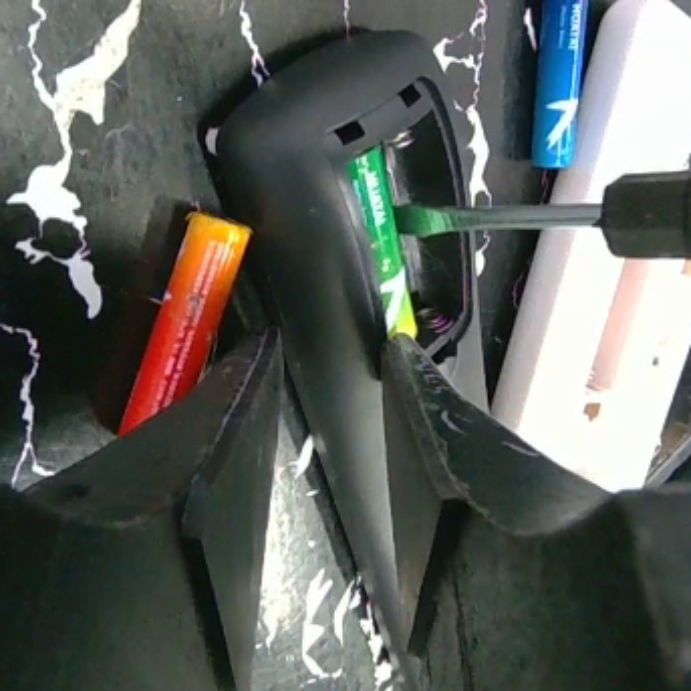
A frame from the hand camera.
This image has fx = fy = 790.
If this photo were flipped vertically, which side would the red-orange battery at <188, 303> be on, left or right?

left

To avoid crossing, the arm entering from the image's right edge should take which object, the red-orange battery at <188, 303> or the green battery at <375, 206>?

the green battery

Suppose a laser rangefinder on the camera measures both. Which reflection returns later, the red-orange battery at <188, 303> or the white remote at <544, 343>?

the white remote

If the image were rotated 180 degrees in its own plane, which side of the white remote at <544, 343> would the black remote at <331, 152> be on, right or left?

right

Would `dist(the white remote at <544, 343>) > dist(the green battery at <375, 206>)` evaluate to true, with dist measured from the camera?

yes

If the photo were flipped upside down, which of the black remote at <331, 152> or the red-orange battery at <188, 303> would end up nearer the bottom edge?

the black remote

